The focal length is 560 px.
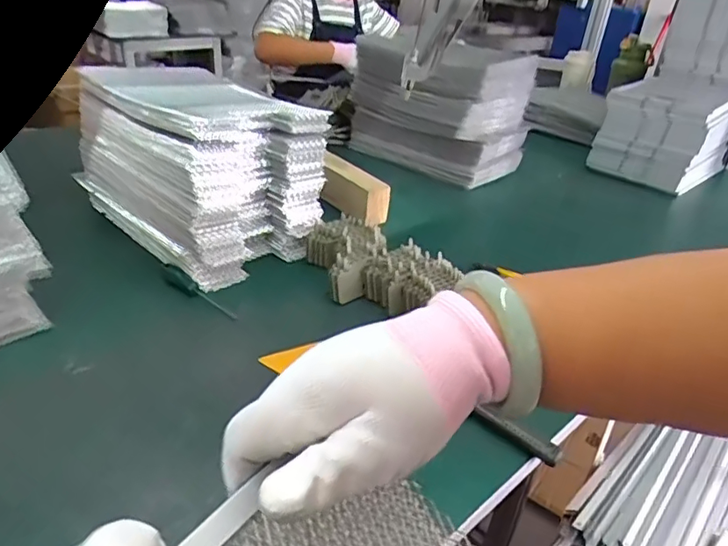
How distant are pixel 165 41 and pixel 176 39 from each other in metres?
0.052

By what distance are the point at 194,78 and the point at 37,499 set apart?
0.646m

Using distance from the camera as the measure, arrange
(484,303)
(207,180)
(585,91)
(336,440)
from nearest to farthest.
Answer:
1. (336,440)
2. (484,303)
3. (207,180)
4. (585,91)

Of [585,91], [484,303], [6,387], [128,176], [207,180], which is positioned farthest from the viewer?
[585,91]

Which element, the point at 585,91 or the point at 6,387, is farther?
the point at 585,91

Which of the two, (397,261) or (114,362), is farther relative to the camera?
(397,261)

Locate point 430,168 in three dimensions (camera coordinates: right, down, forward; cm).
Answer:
(13.8, -21.7, 115.1)

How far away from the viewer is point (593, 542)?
1.974ft

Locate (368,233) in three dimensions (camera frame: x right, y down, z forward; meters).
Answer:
(0.006, -0.054, 0.773)

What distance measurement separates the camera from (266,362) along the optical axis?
59.3cm

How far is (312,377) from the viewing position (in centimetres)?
24.5

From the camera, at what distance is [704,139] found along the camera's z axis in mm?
1105

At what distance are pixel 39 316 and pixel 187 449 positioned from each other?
251 mm

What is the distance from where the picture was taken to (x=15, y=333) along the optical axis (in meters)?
0.584

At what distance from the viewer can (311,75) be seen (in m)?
1.850

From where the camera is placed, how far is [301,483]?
0.218 meters

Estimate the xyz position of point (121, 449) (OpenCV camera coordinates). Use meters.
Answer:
(-0.218, 0.159, 0.499)

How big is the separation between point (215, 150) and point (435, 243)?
0.737m

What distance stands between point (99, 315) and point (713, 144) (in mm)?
1215

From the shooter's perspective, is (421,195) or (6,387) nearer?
(6,387)

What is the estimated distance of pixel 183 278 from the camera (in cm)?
69.7

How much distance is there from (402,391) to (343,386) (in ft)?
0.084

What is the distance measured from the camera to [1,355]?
571 mm
